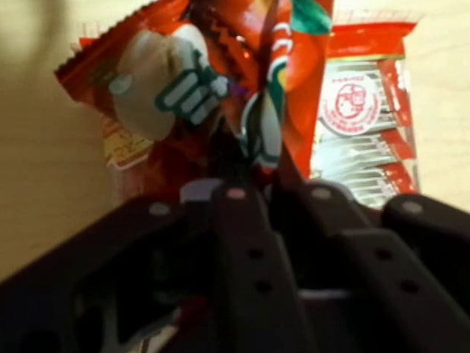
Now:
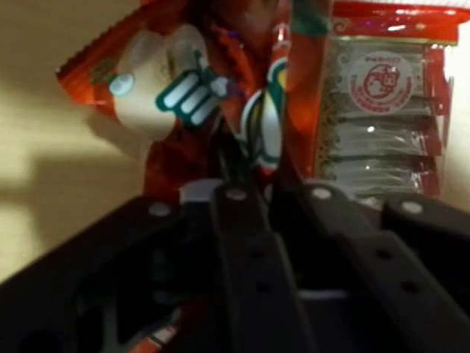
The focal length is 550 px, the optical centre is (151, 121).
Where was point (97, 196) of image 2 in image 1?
hidden
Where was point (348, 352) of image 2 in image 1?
on the gripper
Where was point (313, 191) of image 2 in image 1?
on the gripper
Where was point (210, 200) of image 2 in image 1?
on the gripper
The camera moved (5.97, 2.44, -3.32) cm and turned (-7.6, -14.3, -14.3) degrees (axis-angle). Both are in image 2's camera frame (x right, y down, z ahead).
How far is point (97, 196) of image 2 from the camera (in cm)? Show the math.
Match in image 1: hidden, so can't triangulate
Depth ≈ 29.3 cm
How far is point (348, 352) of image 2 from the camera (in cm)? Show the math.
Match in image 1: it moves with the camera, so can't triangulate
Depth ≈ 8.4 cm
